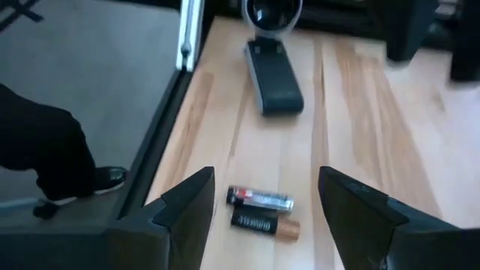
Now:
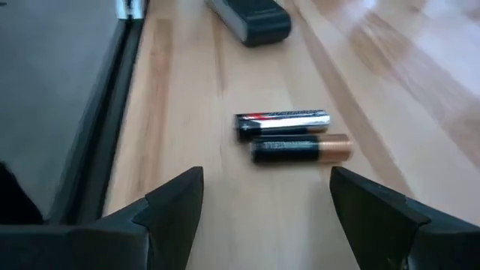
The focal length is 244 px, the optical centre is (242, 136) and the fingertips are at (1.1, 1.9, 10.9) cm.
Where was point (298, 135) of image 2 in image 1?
[266, 215]
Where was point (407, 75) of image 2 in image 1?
[386, 165]
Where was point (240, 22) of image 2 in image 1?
[260, 97]
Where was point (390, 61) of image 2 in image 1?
[379, 149]
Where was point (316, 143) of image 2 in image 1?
[274, 226]
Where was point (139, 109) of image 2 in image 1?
[169, 162]
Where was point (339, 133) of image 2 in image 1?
[295, 220]
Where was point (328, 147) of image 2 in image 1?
[282, 231]
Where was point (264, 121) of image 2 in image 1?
[246, 199]
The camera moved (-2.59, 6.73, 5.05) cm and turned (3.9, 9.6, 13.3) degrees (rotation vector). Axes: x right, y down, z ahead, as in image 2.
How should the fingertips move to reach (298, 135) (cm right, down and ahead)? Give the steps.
Match in image 1: (266, 215)
Lens distortion: small
Corrected for the turn = (266, 215) rotated by (-3.9, -9.6, -13.3) degrees = (245, 230)
Disparity in y = 230 - 135 = 95 px
Pixels from centre = 230 - 136 = 94 px
Depth = (focal length · move down - pixels from centre · move ahead) / disparity = (244 · 6.73 - 94 · 5.05) / 95 = (1642.12 - 474.7) / 95 = 1167.42 / 95 = 12.3 cm
Right of the camera = (x - centre x) · depth / focal length = (298 - 242) · 12.3 / 244 = 2.8 cm
Down from the camera = (y - centre y) · depth / focal length = (135 - 136) · 12.3 / 244 = -0.1 cm
From the fingertips = (right, down, depth) - fingertips = (2.8, -0.1, 12.3) - (1.1, 1.9, 10.9) = (1.7, -2.0, 1.4) cm
Between the fingers? no
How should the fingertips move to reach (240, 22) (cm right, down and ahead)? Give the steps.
Match in image 1: (260, 97)
Lens distortion: small
Corrected for the turn = (260, 97) rotated by (-3.9, -9.6, -13.3) degrees = (212, 115)
Disparity in y = 115 - 22 = 93 px
Pixels from centre = 115 - 136 = -21 px
Depth = (focal length · move down - pixels from centre · move ahead) / disparity = (244 · 6.73 - (-21) · 5.05) / 93 = (1642.12 - (-106.05)) / 93 = 1748.17 / 93 = 18.8 cm
Right of the camera = (x - centre x) · depth / focal length = (240 - 242) · 18.8 / 244 = -0.2 cm
Down from the camera = (y - centre y) · depth / focal length = (22 - 136) · 18.8 / 244 = -8.8 cm
From the fingertips = (right, down, depth) - fingertips = (-0.2, -8.8, 18.8) - (1.1, 1.9, 10.9) = (-1.3, -10.7, 7.9) cm
Between the fingers? no
